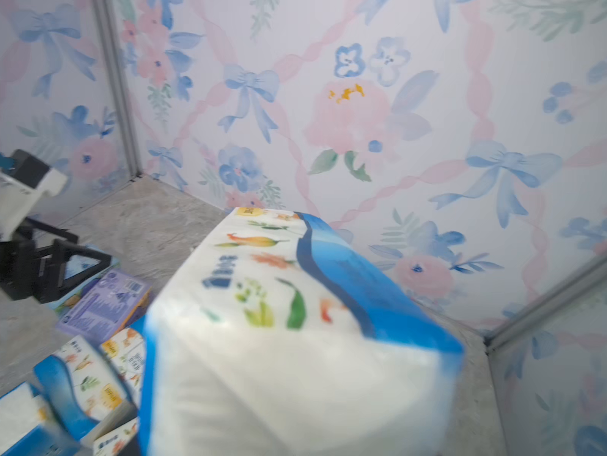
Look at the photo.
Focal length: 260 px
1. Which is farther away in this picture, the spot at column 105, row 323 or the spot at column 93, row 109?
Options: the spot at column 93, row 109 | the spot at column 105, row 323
the spot at column 93, row 109
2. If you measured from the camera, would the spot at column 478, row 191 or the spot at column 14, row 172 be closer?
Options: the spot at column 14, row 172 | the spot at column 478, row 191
the spot at column 14, row 172
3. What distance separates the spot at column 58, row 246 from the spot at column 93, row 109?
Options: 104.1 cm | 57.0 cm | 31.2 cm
57.0 cm
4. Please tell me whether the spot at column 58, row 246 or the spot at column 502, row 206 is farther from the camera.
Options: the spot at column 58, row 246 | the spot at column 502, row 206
the spot at column 502, row 206
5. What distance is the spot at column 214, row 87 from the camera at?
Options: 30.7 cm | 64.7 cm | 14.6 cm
64.7 cm
